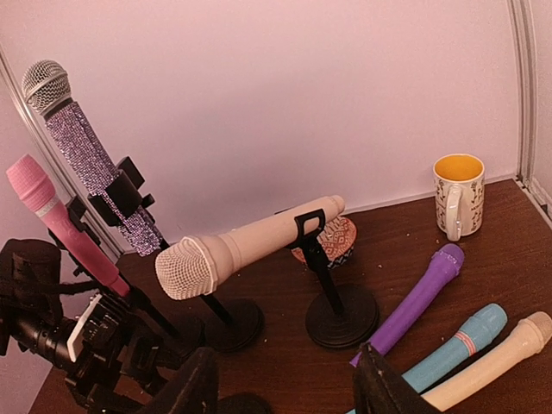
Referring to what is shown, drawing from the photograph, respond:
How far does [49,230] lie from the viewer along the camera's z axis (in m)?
0.278

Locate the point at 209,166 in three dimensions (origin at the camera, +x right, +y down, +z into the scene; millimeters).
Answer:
(-162, -88, 651)

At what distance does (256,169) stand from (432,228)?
0.382m

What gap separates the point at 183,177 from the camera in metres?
0.680

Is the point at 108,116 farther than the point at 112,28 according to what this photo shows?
Yes

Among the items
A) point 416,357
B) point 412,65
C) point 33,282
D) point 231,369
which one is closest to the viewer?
point 33,282

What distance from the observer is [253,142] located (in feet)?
1.965

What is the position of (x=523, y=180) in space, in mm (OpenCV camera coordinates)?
(543, -54, 493)

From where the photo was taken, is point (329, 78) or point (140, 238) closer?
point (140, 238)

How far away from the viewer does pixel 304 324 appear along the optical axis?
42.0 centimetres

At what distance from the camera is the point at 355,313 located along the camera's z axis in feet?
1.295

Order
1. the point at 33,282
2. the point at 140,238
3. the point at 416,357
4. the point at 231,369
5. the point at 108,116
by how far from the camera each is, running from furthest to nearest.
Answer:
the point at 108,116 → the point at 231,369 → the point at 416,357 → the point at 140,238 → the point at 33,282

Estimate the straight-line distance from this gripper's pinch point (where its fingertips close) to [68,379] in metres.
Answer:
0.236

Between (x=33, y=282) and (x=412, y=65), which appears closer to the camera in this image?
(x=33, y=282)

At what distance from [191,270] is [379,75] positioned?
46.0 centimetres

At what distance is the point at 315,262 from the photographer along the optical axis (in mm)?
339

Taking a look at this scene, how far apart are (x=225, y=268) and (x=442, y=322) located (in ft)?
1.030

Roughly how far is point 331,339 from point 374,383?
0.340m

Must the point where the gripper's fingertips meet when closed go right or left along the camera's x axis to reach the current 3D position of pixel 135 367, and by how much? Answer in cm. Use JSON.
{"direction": "left", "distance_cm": 14.5}

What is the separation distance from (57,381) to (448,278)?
841mm

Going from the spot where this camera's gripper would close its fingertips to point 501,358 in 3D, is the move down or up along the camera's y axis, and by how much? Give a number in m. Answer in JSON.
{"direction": "down", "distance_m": 0.120}

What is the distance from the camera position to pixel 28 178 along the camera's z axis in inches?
9.44

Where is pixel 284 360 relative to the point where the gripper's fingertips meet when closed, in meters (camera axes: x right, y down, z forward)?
(0.004, 0.174, 0.299)

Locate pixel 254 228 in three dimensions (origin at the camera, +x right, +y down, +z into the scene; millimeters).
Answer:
(-23, 21, 261)

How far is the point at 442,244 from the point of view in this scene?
44.9 centimetres

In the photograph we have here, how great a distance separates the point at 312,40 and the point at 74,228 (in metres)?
0.472

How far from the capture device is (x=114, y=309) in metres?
0.200
